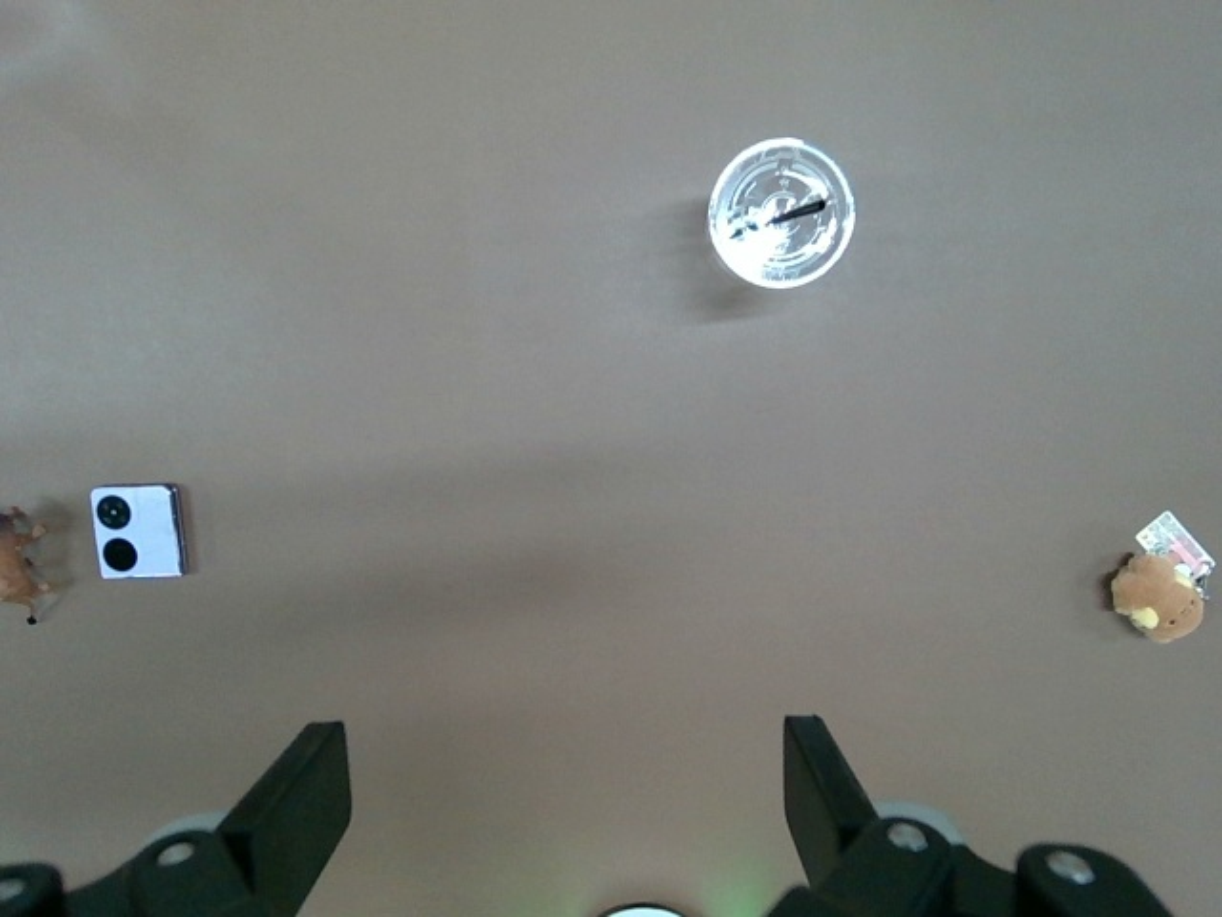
Work out how far the lion statue seen at <23, 566> is from the phone seen at <136, 533>.
=> 11.6 centimeters
How far into the scene is the lion statue seen at <23, 566>, counting from the camera?
=> 67.8 centimeters
How wide is the phone seen at <136, 533>, so I know how far to open the claw?
=> 8.4 centimeters
